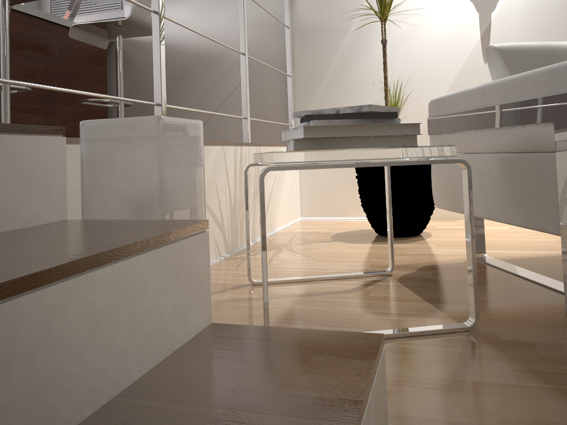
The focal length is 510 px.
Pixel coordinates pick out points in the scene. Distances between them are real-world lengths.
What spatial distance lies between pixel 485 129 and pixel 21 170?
1174 millimetres

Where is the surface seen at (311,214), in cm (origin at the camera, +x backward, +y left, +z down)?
(-311, -17, 1)

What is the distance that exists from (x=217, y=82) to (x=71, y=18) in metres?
0.98

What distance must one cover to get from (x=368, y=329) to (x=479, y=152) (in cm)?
64

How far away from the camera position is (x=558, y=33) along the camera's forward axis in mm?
2587

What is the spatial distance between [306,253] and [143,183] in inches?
45.1

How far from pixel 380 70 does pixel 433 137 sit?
4.08ft

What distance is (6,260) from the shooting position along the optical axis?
51cm

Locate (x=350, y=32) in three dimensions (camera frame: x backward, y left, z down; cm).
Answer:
(-290, -39, -105)

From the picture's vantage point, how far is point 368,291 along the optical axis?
150cm

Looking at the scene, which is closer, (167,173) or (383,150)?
(167,173)

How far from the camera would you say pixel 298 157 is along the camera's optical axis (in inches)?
41.7

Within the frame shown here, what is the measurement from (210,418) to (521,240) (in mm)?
1970

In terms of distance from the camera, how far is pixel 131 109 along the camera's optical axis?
339 cm

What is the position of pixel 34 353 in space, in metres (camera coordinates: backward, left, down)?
(-0.46, 0.21, 0.12)

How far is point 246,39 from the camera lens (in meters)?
2.30

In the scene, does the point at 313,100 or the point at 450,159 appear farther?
the point at 313,100

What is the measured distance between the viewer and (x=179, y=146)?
41.4 inches

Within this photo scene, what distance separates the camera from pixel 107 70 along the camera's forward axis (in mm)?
3415

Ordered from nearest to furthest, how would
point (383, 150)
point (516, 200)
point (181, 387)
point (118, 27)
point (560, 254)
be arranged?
point (181, 387)
point (383, 150)
point (516, 200)
point (560, 254)
point (118, 27)

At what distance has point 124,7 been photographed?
332 cm

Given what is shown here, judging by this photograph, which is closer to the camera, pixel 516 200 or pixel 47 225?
pixel 47 225

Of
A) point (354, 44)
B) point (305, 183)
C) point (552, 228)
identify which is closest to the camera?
point (552, 228)
